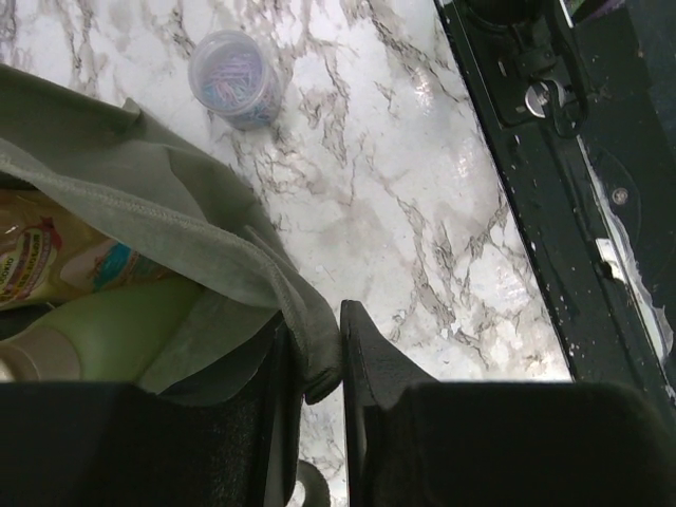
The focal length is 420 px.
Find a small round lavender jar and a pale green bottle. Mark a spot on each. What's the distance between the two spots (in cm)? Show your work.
Small round lavender jar: pixel (235, 79), depth: about 30.5 cm
Pale green bottle: pixel (116, 333), depth: about 25.2 cm
Gap across the image: about 18.7 cm
Depth gap = 30.5 - 25.2 = 5.3 cm
Straight-line distance = sqrt(gap across the image^2 + depth gap^2) = sqrt(18.7^2 + 5.3^2) = 19.4 cm
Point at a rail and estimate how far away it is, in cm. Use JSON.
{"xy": [549, 158], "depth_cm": 32.9}
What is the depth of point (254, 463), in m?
0.061
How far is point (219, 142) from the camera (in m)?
0.357
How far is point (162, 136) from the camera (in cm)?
35.4
